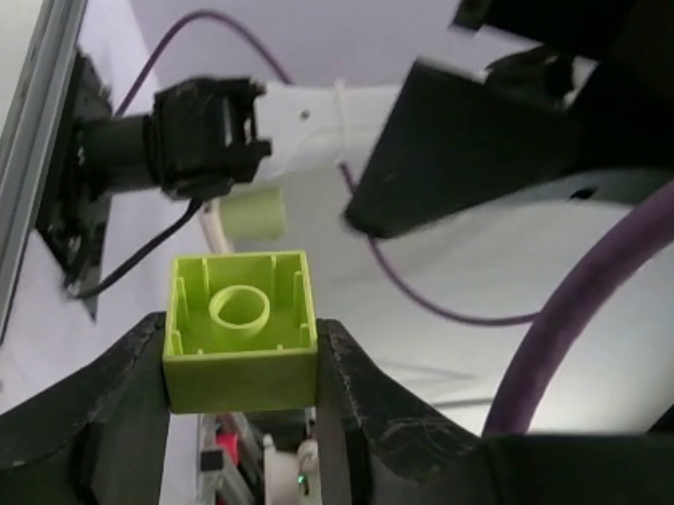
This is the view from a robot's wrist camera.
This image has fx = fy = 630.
In this image, the depth of pixel (304, 140) is roughly 47.3 cm.
Pixel (89, 202) and pixel (523, 286) differ in depth, and the closer of them is pixel (89, 202).
The distance between the lens and pixel (474, 153) is 18.5 cm.
Along the camera's viewing axis, pixel (570, 183) is 19.5 cm out.
Along the camera's viewing axis, pixel (24, 170) is 40.3 cm out.
The distance between the lens and pixel (28, 92) is 42.6 cm.
